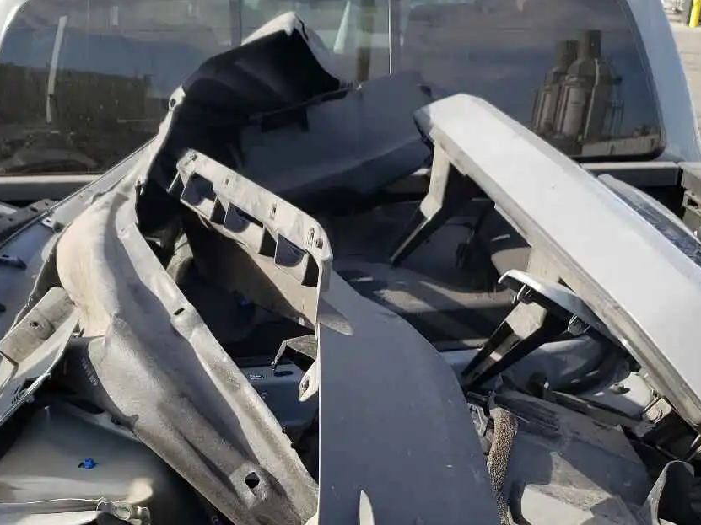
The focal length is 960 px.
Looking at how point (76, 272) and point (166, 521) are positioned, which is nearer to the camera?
point (166, 521)

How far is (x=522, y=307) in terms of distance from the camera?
84.4 inches

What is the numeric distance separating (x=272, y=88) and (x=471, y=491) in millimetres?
1775

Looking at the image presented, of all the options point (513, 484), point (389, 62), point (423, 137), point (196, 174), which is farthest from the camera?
point (389, 62)

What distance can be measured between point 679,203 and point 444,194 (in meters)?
1.08

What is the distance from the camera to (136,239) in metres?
2.13

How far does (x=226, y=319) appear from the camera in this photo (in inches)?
97.8

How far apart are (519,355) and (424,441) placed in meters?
0.79

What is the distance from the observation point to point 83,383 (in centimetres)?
186

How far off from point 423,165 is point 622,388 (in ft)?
3.07

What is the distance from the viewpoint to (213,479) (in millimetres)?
1580

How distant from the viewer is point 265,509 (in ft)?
4.96

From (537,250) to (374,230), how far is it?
1.07 metres

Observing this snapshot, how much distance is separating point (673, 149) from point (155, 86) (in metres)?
1.81

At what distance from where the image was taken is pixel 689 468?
5.96 feet

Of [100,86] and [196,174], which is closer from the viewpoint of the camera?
[196,174]

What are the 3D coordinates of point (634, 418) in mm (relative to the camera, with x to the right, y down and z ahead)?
(682, 375, 2279)

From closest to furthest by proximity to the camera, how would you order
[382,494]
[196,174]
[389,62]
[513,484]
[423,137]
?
[382,494] → [513,484] → [196,174] → [423,137] → [389,62]

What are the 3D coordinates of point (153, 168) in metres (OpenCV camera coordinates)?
(-0.50, -0.24, 2.46)

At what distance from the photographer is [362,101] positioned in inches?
118

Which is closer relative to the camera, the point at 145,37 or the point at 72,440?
the point at 72,440

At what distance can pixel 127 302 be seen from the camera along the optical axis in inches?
74.6

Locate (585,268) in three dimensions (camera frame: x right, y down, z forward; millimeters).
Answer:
(457, 13, 1868)
